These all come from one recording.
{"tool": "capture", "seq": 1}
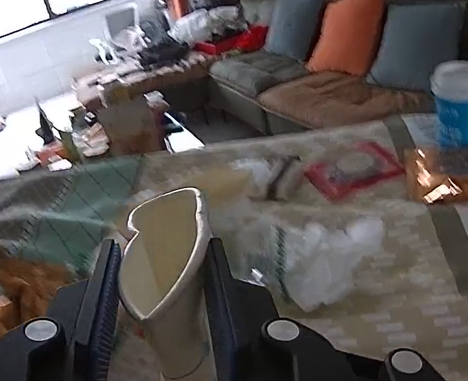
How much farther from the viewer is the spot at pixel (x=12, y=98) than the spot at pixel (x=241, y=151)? 379.3 centimeters.
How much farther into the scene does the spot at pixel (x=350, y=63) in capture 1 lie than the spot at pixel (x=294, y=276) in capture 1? 141.4 centimeters.
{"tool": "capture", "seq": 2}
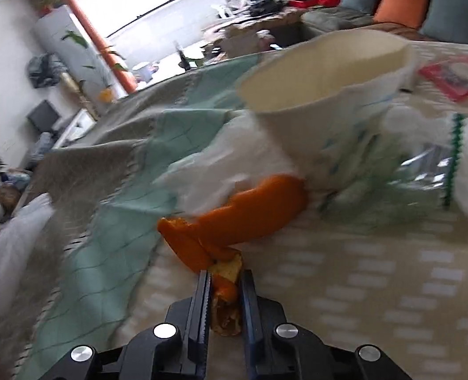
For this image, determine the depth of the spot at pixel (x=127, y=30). 383.4 centimeters.
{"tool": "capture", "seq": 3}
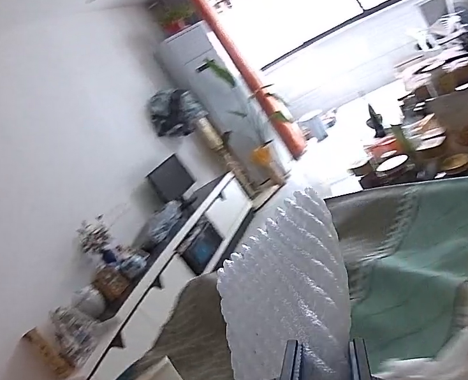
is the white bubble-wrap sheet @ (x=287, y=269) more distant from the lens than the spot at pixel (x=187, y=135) No.
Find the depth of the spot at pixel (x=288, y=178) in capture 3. 347.3 centimeters.
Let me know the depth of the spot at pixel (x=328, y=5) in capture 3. 438.6 centimeters.
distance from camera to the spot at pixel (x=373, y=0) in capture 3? 414.3 centimeters.
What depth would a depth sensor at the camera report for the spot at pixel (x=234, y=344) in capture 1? 8.0 centimeters.
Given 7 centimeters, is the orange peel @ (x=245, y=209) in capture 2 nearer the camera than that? No.
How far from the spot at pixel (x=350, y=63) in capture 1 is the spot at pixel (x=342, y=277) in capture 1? 159.1 centimeters.
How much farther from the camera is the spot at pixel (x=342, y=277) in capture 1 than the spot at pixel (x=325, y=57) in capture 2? 14.6 centimeters.
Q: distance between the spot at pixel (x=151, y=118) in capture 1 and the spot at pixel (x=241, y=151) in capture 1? 86.8 centimeters.
